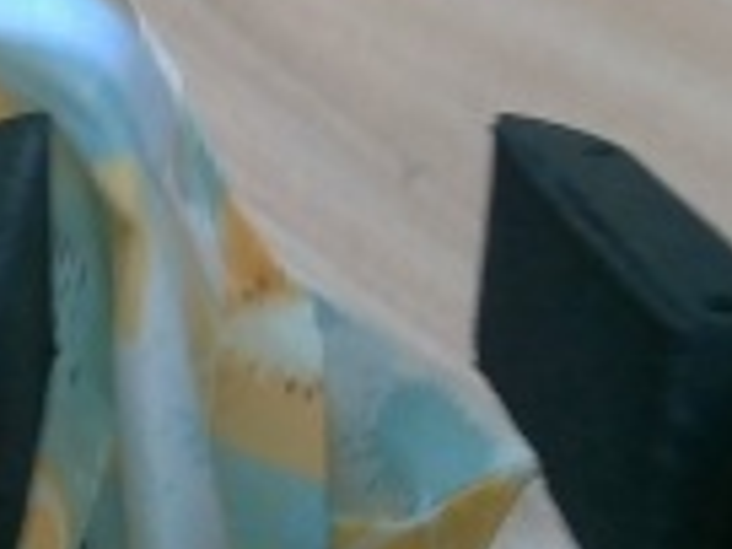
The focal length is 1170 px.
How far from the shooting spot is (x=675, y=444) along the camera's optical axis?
0.259ft

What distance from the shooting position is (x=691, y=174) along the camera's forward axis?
7.73 inches

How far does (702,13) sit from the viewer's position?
208 millimetres

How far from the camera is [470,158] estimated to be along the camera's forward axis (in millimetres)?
192

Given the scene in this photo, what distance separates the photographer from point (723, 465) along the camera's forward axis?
8.0cm

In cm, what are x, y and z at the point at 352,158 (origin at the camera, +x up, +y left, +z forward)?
(1.9, 0.3, 19.0)

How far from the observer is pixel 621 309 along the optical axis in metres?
0.082

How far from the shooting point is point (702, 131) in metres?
0.200

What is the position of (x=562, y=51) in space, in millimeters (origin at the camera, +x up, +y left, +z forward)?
(38, -32, 202)

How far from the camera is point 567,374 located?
92 mm

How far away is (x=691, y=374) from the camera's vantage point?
0.252 ft
